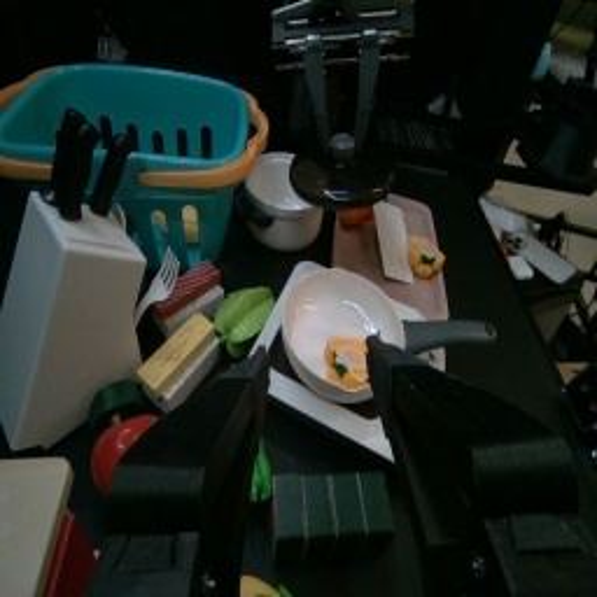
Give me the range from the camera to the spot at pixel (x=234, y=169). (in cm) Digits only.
36.4
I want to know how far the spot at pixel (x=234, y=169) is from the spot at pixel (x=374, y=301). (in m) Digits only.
0.175
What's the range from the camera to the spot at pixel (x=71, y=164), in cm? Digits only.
26.4
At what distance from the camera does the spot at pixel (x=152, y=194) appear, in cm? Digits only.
36.4
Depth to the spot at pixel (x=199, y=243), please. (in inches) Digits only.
16.5
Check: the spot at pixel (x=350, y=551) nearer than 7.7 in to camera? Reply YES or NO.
NO
